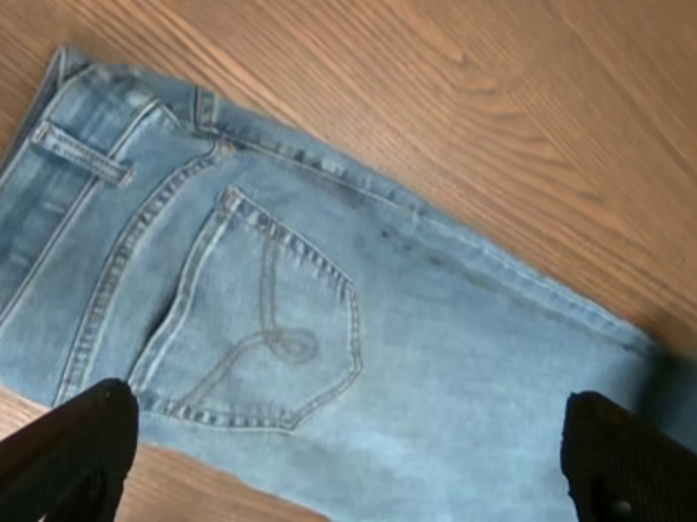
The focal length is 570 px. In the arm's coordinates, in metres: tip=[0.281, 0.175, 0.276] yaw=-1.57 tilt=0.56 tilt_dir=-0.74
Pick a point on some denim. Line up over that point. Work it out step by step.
Denim: at (191, 259)
Where the gripper would land: (180, 246)
Offset right in the picture ≈ 0.007 m
Offset up in the picture ≈ -0.008 m
Picture right, in the arm's axes = (cos(yaw), sin(yaw)) = (cos(-1.57), sin(-1.57)) = (0.001, -1.000)
Picture up, in the arm's axes = (-sin(yaw), cos(yaw)) = (1.000, 0.001)
Move = offset right × picture right + offset up × picture up = 0.007 × (0.001, -1.000) + (-0.008) × (1.000, 0.001) = (-0.008, -0.007) m
Target = tip + move = (0.281, 0.175) + (-0.008, -0.007) = (0.273, 0.168) m
Length of the move = √((-0.008)² + (-0.007)²) = 0.011 m
Lined up to begin with (within 0.02 m)? 0.011 < 0.02, so yes
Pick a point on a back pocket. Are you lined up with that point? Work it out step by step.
Back pocket: at (250, 358)
Where the gripper would land: (180, 246)
Offset right in the picture ≈ 0.043 m
Offset up in the picture ≈ -0.074 m
Picture right, in the arm's axes = (cos(yaw), sin(yaw)) = (cos(-1.57), sin(-1.57)) = (0.001, -1.000)
Picture up, in the arm's axes = (-sin(yaw), cos(yaw)) = (1.000, 0.001)
Move = offset right × picture right + offset up × picture up = 0.043 × (0.001, -1.000) + (-0.074) × (1.000, 0.001) = (-0.074, -0.043) m
Target = tip + move = (0.281, 0.175) + (-0.074, -0.043) = (0.207, 0.132) m
Length of the move = √((-0.074)² + (-0.043)²) = 0.086 m
Lined up (within 0.02 m)? 0.086 ≥ 0.02, so no
